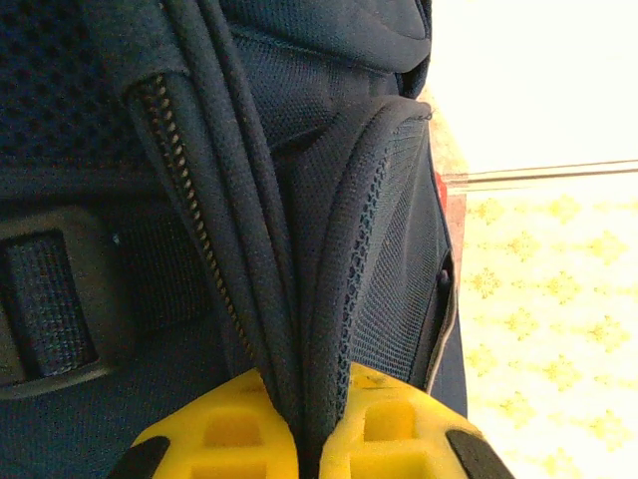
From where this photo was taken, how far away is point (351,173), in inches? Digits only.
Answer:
3.0
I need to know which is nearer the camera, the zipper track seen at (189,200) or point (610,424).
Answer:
zipper track seen at (189,200)
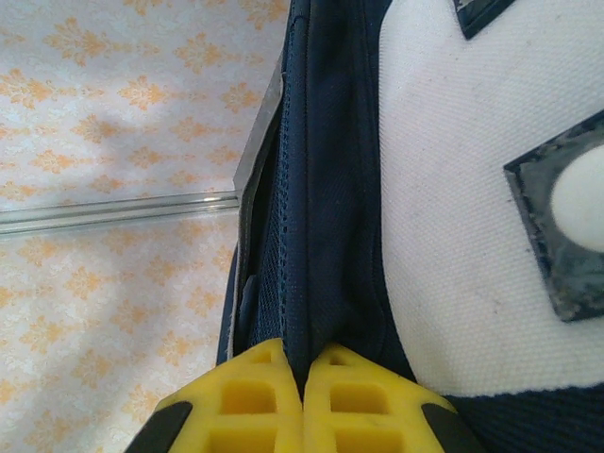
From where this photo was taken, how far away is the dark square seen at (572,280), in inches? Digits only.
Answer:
2.3
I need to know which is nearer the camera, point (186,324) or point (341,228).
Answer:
point (341,228)
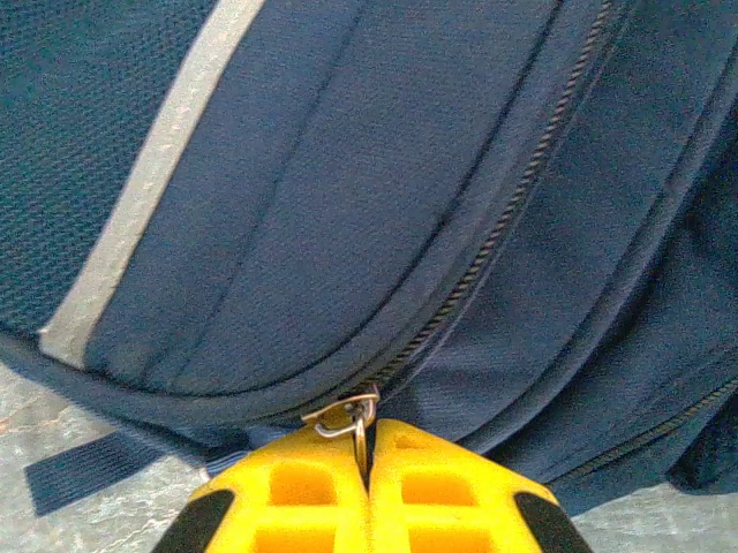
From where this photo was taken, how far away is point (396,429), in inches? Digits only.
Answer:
3.3
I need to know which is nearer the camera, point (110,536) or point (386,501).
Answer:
point (386,501)
